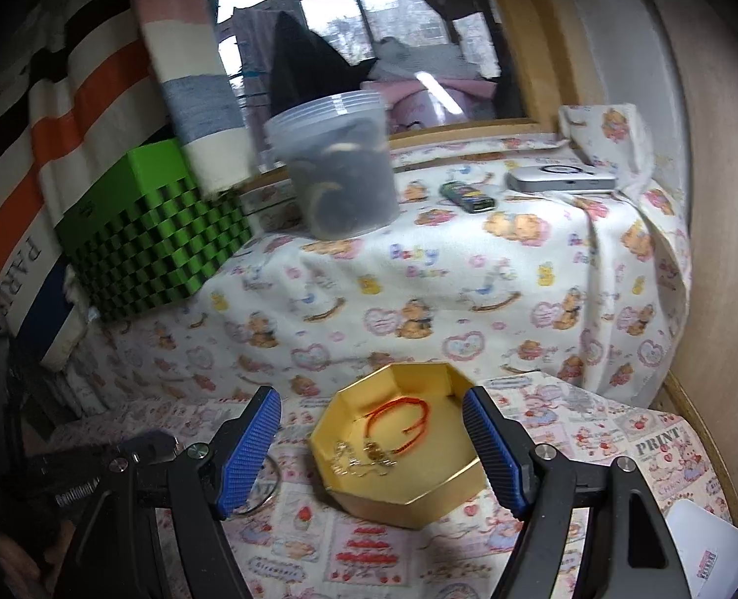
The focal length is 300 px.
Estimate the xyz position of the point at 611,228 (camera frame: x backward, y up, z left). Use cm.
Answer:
(-16.3, 5.4, -17.5)

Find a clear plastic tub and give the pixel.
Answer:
[343, 171]

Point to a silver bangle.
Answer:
(267, 485)

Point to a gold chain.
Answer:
[363,462]

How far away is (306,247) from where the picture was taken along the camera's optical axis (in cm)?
22.2

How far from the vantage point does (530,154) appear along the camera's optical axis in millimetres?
256

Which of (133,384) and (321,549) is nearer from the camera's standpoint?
(321,549)

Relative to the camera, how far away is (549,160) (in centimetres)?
24.8

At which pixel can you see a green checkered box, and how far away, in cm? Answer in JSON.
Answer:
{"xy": [150, 244], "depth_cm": 19.3}

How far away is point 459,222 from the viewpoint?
0.196m

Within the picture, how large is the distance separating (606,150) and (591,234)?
112mm

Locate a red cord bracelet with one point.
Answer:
(401, 421)

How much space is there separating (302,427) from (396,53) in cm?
44.5

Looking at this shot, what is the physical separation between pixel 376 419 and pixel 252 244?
0.205m

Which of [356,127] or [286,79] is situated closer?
[356,127]

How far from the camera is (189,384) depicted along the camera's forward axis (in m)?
0.312

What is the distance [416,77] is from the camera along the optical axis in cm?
29.7

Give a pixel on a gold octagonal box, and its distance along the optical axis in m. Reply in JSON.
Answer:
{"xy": [401, 451], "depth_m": 0.207}

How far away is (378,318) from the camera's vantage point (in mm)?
237

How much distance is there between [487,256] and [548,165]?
14.3cm

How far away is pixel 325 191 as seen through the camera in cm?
20.8

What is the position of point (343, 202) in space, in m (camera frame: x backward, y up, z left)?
(-0.210, 0.071, 0.019)

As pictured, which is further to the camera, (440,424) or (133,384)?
(133,384)
